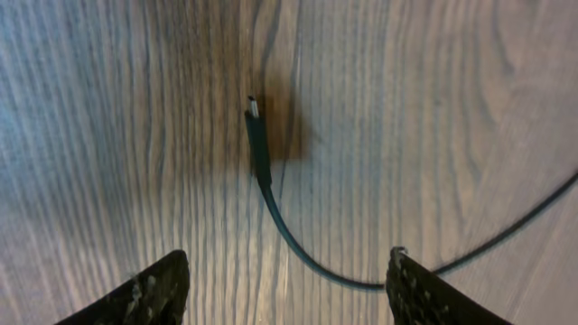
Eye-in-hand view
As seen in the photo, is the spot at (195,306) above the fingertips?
No.

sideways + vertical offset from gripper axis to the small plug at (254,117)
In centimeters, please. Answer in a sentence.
It's 1.4 cm to the left and 3.5 cm up.

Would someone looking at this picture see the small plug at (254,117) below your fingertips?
No.

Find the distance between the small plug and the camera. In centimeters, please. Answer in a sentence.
I'd say 12.4 cm.

